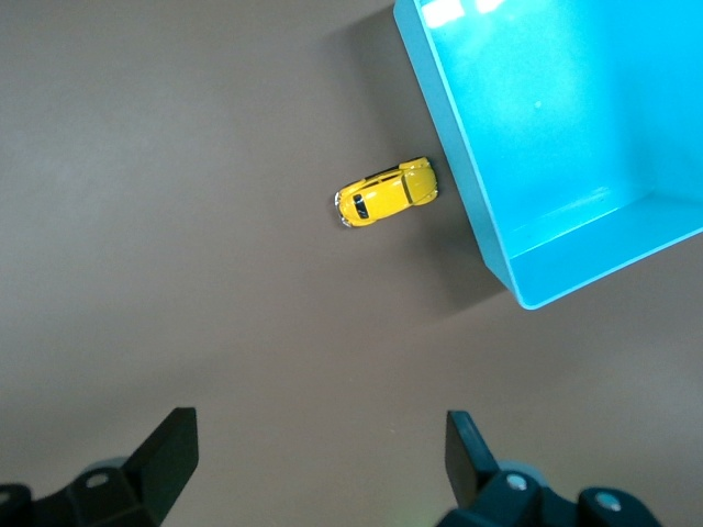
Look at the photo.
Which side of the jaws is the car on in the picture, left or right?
right
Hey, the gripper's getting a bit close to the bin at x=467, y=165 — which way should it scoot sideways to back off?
left
